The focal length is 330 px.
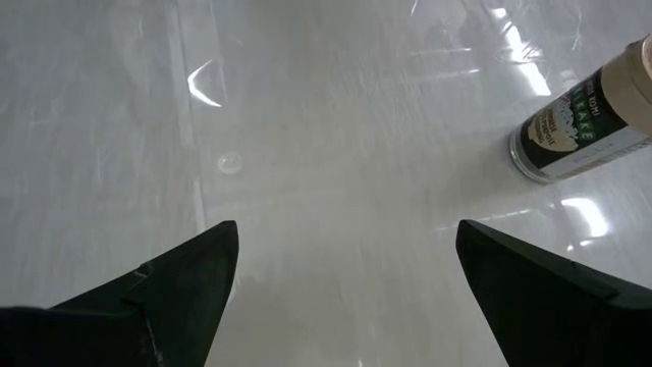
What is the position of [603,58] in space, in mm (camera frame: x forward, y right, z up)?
(340, 290, 129)

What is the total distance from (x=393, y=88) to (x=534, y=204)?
0.148m

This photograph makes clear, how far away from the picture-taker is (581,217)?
273 millimetres

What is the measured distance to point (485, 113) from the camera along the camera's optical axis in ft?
0.947

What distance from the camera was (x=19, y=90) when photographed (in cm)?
22.8

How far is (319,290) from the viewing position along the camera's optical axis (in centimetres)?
21.8

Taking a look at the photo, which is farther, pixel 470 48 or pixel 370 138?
pixel 470 48

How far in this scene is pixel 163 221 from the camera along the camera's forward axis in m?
0.214

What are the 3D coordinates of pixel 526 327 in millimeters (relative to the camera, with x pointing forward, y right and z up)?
(78, 48, -34)

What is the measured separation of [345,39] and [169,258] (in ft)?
0.865

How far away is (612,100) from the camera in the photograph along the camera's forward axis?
188 millimetres

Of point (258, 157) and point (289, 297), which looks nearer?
point (289, 297)

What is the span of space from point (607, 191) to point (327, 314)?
0.875ft

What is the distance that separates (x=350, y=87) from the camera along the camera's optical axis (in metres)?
0.275

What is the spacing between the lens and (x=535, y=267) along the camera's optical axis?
7.4 centimetres

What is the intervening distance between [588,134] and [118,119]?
0.313 meters

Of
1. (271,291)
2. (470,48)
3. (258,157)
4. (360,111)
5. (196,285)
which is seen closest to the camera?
(196,285)
